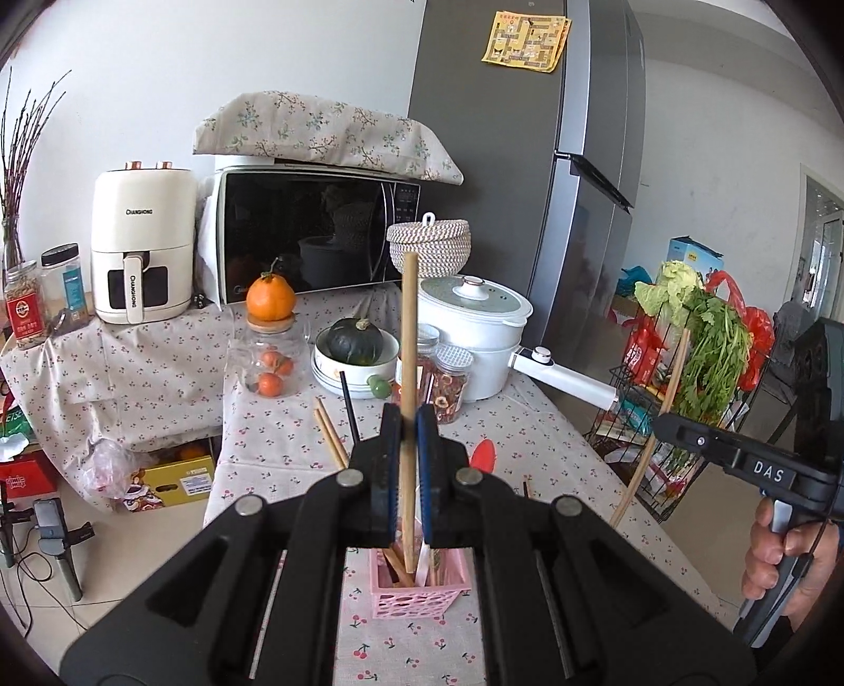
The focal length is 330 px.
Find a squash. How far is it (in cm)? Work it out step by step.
Pixel: (353, 341)
Edge pixels: (325, 342), (383, 342)
Size in pixels = 383 - 325 = 58 px
Actual size ≈ 9.8 cm
Distance = focal length * actual size / size in pixels = 330 * 9.8 / 58 = 55.8 cm
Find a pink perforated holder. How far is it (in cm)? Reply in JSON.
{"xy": [391, 603], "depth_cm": 19.9}
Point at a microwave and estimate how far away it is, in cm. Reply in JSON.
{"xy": [315, 225], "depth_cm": 59.2}
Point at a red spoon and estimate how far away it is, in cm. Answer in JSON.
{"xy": [479, 458], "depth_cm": 23.7}
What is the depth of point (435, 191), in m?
0.907
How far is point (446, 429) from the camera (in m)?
0.507
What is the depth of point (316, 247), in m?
0.617
